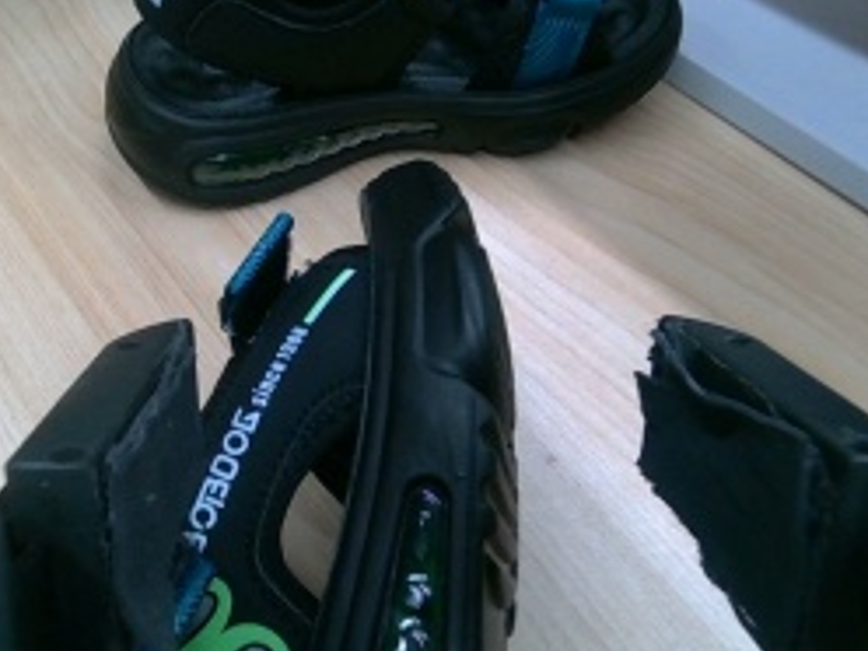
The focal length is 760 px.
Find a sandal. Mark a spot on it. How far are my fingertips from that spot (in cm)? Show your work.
Where the fingertips would meet: at (419, 359), depth ≈ 11.2 cm
Sandal: at (295, 68), depth ≈ 21.5 cm
Ahead = object depth - fingertip depth = 21.5 - 11.2 = 10.3 cm
Right of the fingertips ≈ -2.7 cm
Down from the fingertips ≈ -7.6 cm
Total distance = sqrt(ahead^2 + right^2 + down^2) = sqrt(10.3^2 + (-2.7)^2 + (-7.6)^2) = 13.1 cm
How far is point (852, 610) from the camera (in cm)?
7.0
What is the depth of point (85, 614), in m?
0.068
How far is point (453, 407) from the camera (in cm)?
11.4
